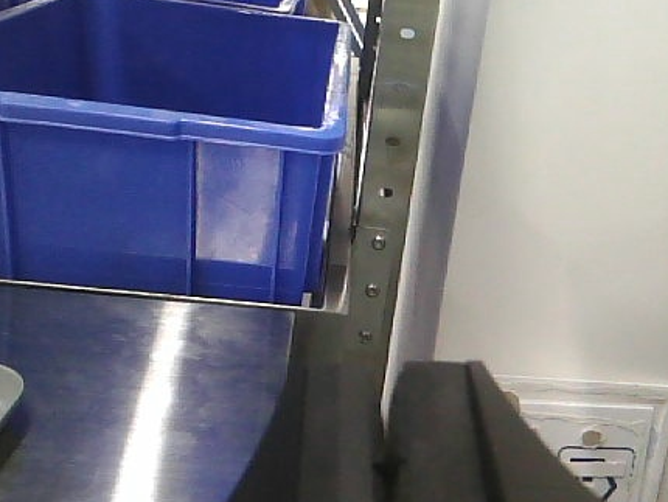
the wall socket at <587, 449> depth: 87.3 cm
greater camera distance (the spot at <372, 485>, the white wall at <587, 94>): The white wall at <587, 94>
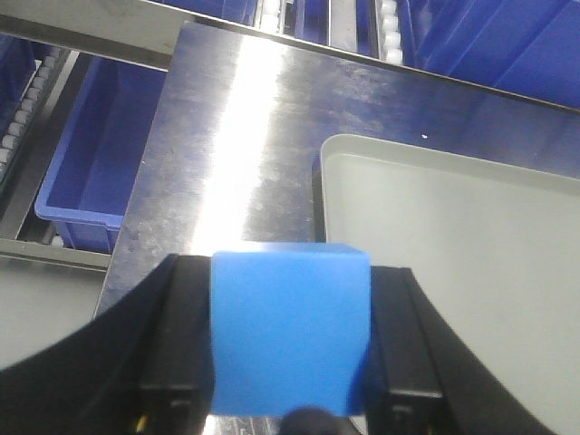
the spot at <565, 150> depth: 50.0 cm
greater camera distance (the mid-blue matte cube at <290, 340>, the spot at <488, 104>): The spot at <488, 104>
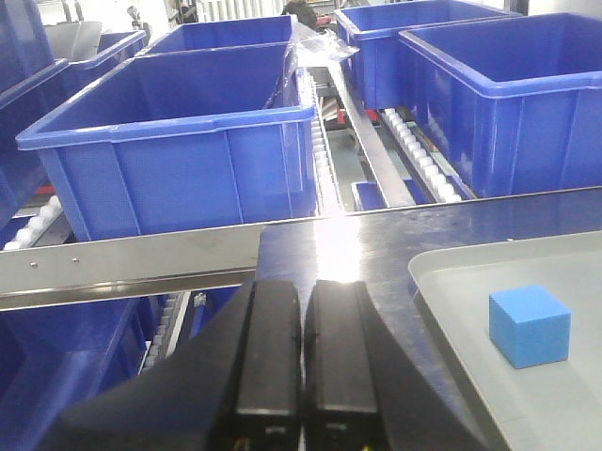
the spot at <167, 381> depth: 7.4 cm
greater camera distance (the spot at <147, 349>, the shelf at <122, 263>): The spot at <147, 349>
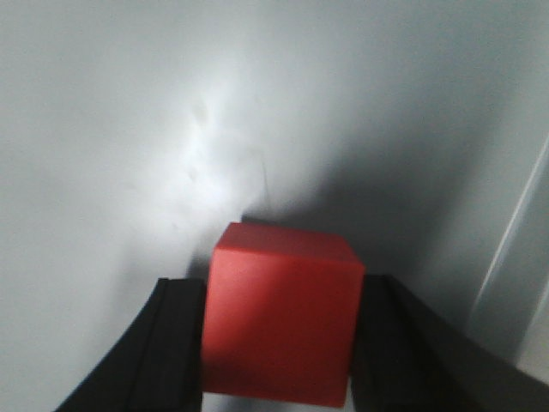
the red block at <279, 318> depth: 9.4 cm
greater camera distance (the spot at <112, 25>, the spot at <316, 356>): The spot at <112, 25>
